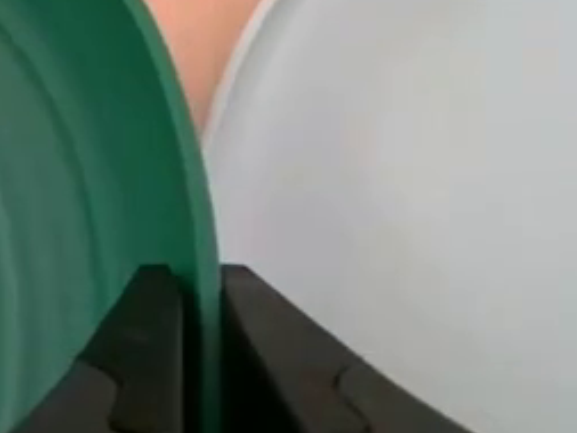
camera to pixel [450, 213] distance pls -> 0.149 m
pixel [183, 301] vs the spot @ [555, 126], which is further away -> The spot @ [555, 126]
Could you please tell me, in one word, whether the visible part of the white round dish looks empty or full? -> Empty
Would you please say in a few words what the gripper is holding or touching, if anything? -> The rim of a green dish
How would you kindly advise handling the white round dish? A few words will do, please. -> Lift gently by its edge
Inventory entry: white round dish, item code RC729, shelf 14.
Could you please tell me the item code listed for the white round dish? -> The item code listed for the white round dish is RC729.
